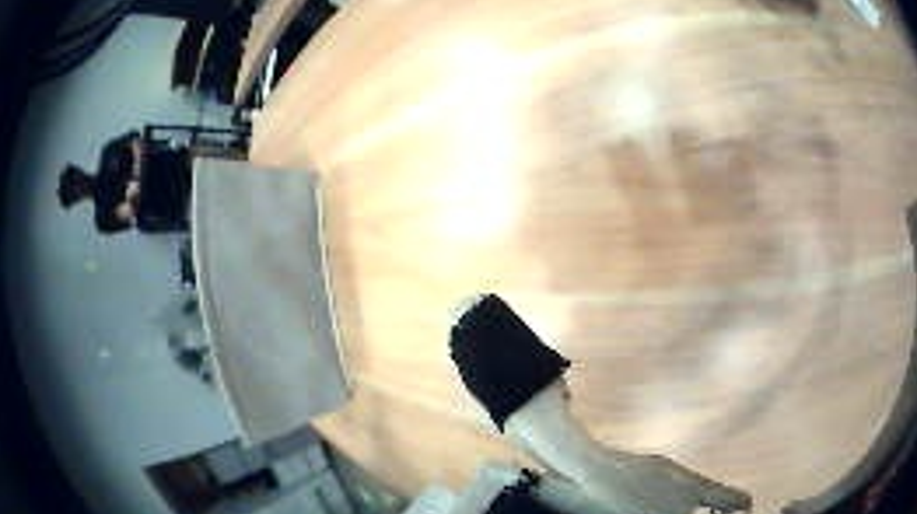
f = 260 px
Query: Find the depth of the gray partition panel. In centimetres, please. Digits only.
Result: 24
